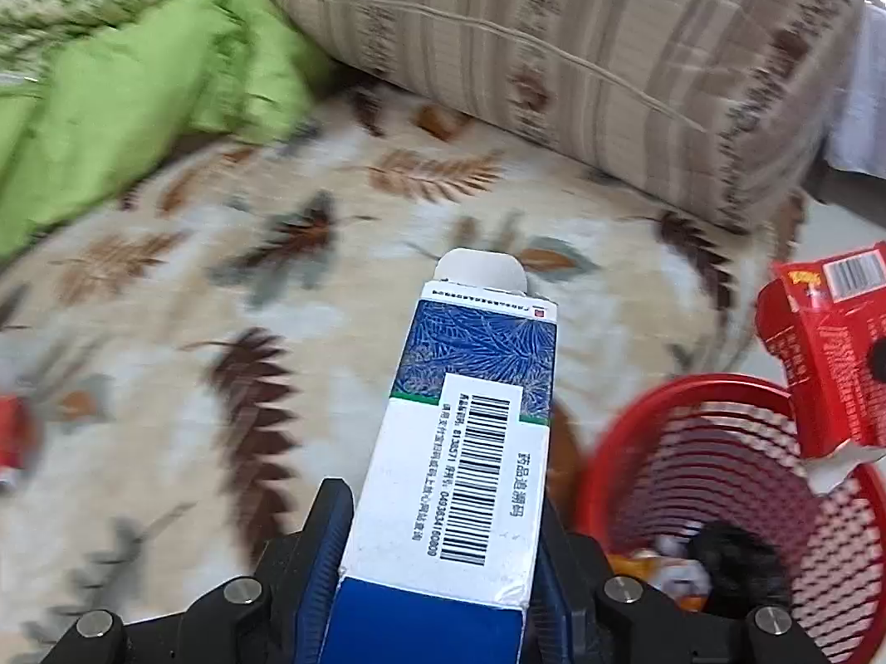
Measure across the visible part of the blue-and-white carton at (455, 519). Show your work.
Physical span ≈ 3.4 cm
Endpoints: (357, 503), (539, 533)
Apparent span = sqrt((539 - 357)^2 + (533 - 503)^2) = 184 px
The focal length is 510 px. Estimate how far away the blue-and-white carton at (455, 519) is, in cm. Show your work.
Distance = focal length * physical span / apparent span = 510 * 3.4 / 184 = 9.4 cm
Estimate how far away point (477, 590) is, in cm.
8.3
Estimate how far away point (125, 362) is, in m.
0.336
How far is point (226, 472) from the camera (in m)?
0.263
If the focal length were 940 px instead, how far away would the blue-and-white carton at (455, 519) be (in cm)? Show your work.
Distance = focal length * physical span / apparent span = 940 * 3.4 / 184 = 17.4 cm
